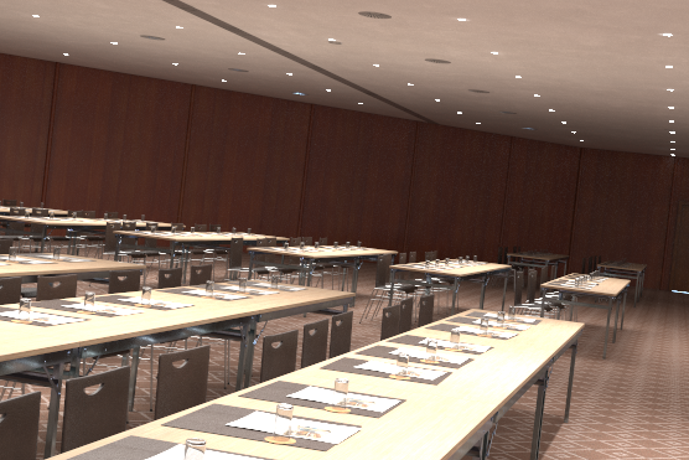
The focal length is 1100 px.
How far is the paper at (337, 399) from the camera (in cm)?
442.8
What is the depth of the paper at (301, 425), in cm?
378.8
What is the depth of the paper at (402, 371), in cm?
537.4
